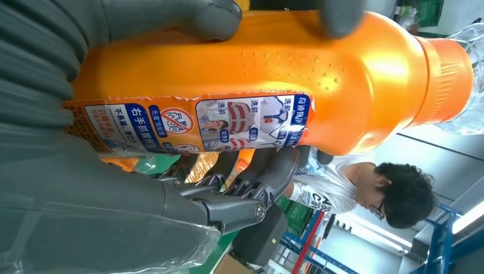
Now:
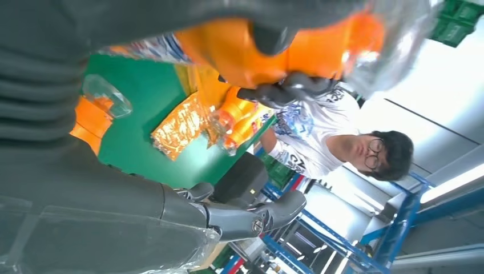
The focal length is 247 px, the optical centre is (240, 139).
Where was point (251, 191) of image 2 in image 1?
[273, 240]
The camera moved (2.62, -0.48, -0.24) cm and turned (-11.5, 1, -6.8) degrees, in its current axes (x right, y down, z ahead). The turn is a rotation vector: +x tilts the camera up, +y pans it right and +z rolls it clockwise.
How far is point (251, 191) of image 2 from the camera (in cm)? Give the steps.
Same point in image 1: (273, 240)
Lens distortion: small
Without the rotation = (273, 240) rotated by (11.5, -1, 6.8) degrees = (258, 189)
Disparity in x = 258 - 251 = 7 px, too small to triangulate
Depth ~ 94.1 cm
